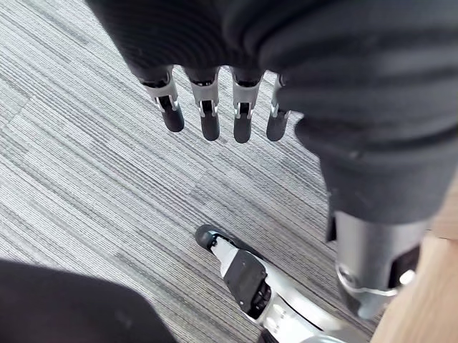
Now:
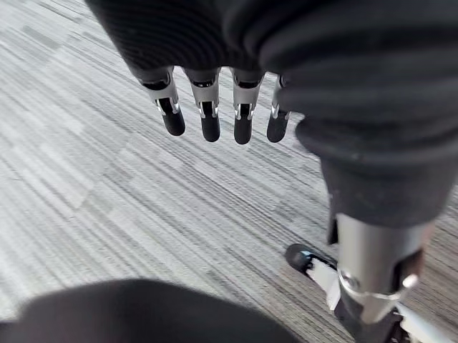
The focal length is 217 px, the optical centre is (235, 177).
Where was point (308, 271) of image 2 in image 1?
[212, 248]
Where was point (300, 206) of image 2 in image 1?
[213, 190]
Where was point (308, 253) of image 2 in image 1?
[214, 232]
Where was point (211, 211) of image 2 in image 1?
[123, 192]
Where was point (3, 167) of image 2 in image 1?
out of view
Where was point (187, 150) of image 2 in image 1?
[99, 125]
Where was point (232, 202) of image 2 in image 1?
[148, 185]
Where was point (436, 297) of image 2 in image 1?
[311, 266]
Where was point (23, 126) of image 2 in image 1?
out of view
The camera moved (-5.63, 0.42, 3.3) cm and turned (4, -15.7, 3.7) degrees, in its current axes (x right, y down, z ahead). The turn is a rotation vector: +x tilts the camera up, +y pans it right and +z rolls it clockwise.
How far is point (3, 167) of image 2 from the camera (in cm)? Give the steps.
Match in image 1: out of view, so can't triangulate
Depth by eye ≈ 71.5 cm
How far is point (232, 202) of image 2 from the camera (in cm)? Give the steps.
Match in image 1: (148, 185)
Lens distortion: small
With the camera's turn undone = (148, 185) rotated by (-4, 15.7, -3.7) degrees = (212, 203)
Shift in x = 212 − 232 = -20 px
Pixels from centre = 212 − 235 = -23 px
Depth = (focal length × move right − pixels from centre × move ahead) ÷ shift = (217 × (-5.63) − (-23) × 3.3) ÷ (-20) = (-1221.71 − (-75.9)) ÷ (-20) = -1145.81 ÷ (-20) = 57.3 cm
